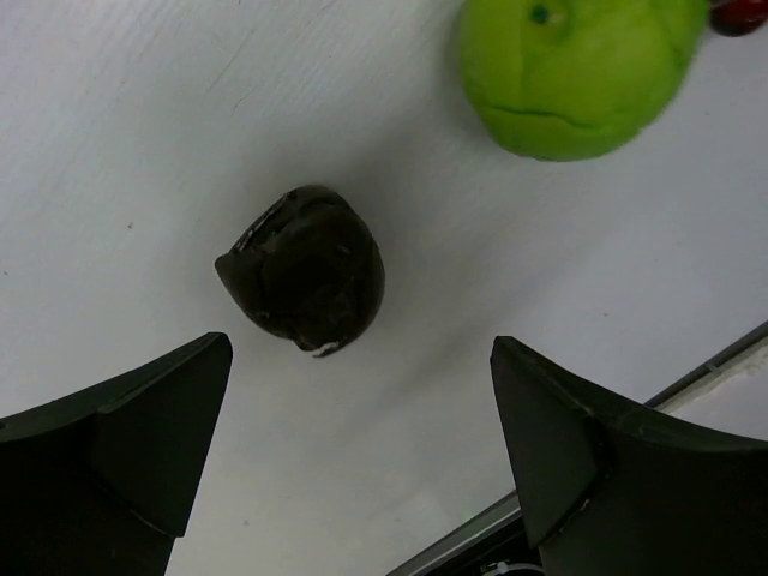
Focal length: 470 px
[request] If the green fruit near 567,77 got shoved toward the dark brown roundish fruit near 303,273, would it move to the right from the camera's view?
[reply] no
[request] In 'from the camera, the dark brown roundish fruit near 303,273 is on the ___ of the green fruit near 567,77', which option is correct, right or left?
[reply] left
